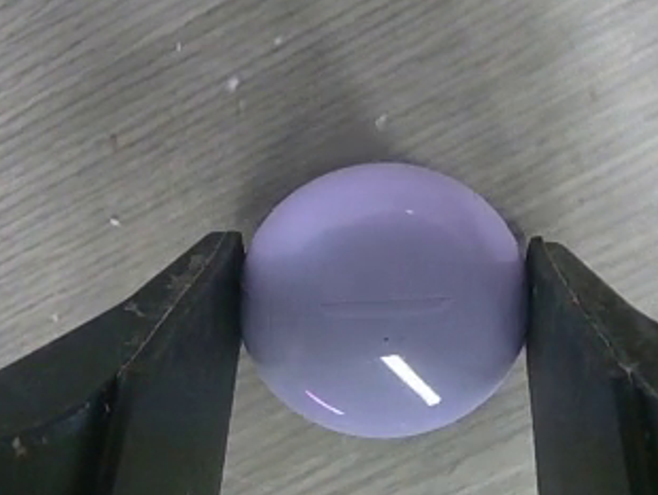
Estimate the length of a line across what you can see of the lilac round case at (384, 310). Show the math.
Actual span: about 4.5 cm
Edge pixels: (384, 164), (384, 436)
Span in pixels = 436 - 164 = 272 px
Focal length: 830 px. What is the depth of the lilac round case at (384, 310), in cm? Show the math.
Depth = focal length * actual span / span in pixels = 830 * 4.5 / 272 = 13.7 cm
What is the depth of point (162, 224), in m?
0.16
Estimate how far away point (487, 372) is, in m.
0.14
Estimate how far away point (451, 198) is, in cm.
13.6
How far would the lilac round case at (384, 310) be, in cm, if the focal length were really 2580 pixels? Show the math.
Depth = focal length * actual span / span in pixels = 2580 * 4.5 / 272 = 42.7 cm
